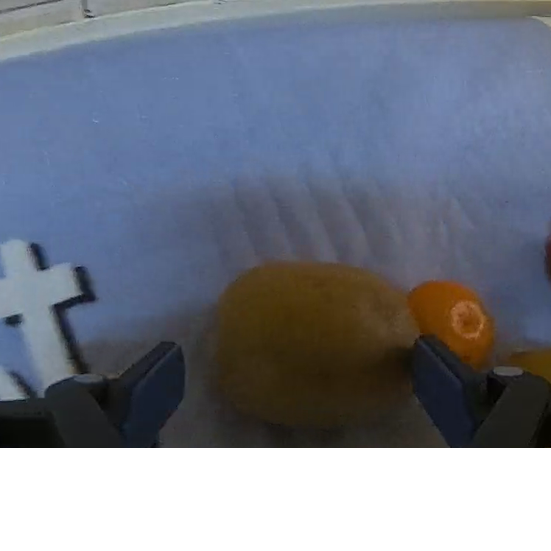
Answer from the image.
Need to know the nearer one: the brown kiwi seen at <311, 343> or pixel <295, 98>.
It's the brown kiwi seen at <311, 343>.
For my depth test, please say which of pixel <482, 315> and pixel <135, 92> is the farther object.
Farther: pixel <135, 92>
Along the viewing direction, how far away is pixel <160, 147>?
22.6 cm or so.
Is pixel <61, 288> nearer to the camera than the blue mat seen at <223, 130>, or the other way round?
Closer: pixel <61, 288>
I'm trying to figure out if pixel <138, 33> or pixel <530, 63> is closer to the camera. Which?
Pixel <138, 33>, it seems.
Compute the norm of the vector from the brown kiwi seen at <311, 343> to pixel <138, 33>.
Best guess: 18.6 cm.
